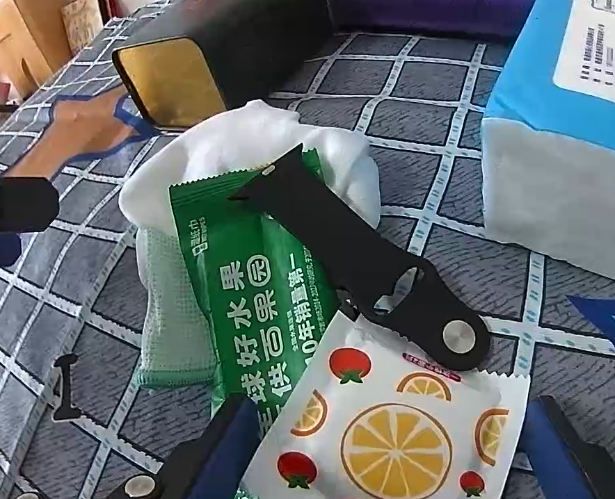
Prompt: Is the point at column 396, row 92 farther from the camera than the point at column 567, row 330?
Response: Yep

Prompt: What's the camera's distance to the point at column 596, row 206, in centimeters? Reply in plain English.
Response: About 10.3 cm.

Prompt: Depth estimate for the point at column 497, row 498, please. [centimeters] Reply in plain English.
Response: Around 9.3 cm.

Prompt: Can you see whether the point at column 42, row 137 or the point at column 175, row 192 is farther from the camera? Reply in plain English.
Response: The point at column 42, row 137 is further away.

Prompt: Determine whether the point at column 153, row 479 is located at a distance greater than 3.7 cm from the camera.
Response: Yep

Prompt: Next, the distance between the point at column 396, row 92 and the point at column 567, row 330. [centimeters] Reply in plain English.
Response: It's about 15.3 cm.

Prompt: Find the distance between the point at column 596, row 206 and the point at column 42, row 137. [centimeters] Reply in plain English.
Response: Best guess: 38.8 cm.

